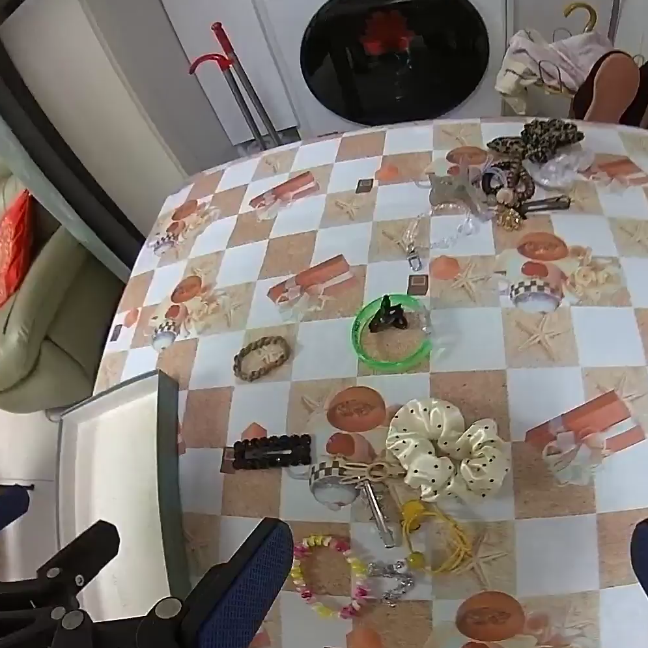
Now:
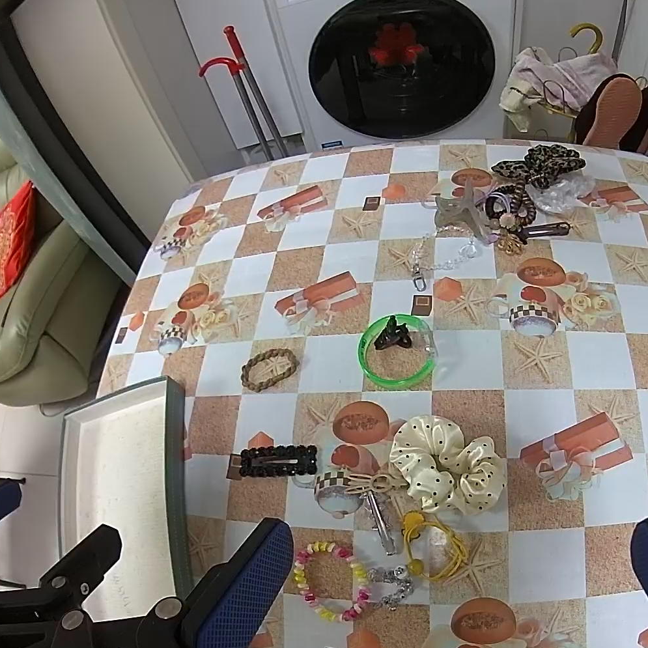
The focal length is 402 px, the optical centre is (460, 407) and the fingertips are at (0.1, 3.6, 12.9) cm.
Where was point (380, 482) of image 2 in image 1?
[377, 470]
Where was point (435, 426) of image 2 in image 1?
[433, 409]
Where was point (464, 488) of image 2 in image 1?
[465, 474]
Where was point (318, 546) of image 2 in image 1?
[314, 540]
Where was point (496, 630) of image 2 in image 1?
[503, 626]
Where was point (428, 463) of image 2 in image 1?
[426, 449]
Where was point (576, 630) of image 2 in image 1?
[589, 624]
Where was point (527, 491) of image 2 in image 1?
[533, 476]
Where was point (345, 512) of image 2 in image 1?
[341, 504]
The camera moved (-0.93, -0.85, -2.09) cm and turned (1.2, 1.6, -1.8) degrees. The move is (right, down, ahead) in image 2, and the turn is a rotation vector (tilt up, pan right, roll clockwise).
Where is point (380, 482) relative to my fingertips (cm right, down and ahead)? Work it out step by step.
In image 1: (377, 470)
Lens distortion: small
Without the rotation = (377, 470) rotated by (-1.2, -1.6, 1.8) degrees = (363, 476)
Disparity in x = 363 - 380 = -17 px
Pixels from centre = 363 - 460 = -97 px
Depth = (focal length * move right - pixels from centre * move ahead) / disparity = (402 * (-0.93) - (-97) * (-2.09)) / (-17) = (-373.86 - 202.73) / (-17) = -576.59 / (-17) = 33.9 cm
Right of the camera: about -6.9 cm
Down from the camera: about 6.4 cm
Offset = (right, down, depth) - fingertips = (-6.9, 6.4, 33.9) - (0.1, 3.6, 12.9) = (-7.0, 2.8, 21.0) cm
Between the fingers? no
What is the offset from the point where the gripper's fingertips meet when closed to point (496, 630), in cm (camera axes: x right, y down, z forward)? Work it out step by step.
In image 1: (503, 626)
Lens distortion: too large to triangulate
Depth by eye: about 29.6 cm
Right of the camera: about 3.0 cm
Down from the camera: about 18.5 cm
Offset = (right, down, depth) - fingertips = (3.0, 18.5, 29.6) - (0.1, 3.6, 12.9) = (2.9, 14.9, 16.7) cm
Between the fingers? no
